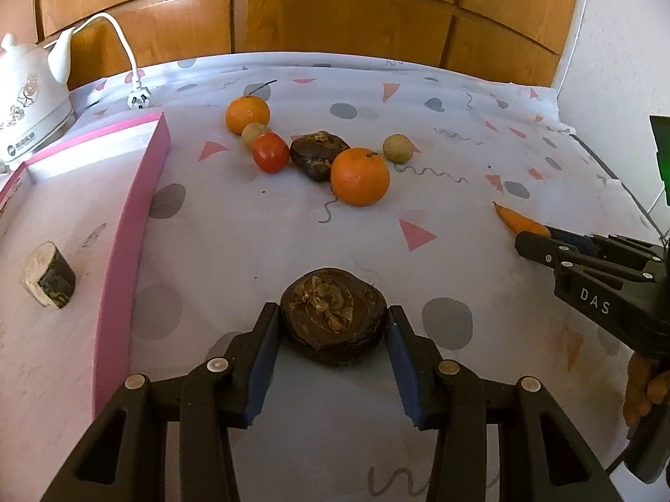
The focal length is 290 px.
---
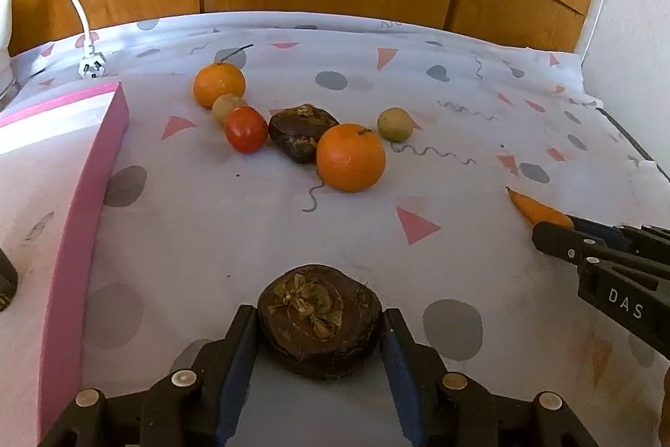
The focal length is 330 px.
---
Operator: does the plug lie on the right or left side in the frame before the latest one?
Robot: Left
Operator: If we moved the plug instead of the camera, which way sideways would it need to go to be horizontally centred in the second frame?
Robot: Right
